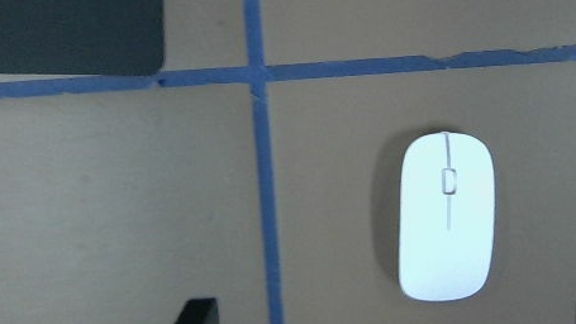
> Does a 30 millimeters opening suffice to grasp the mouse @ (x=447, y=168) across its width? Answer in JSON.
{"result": false}
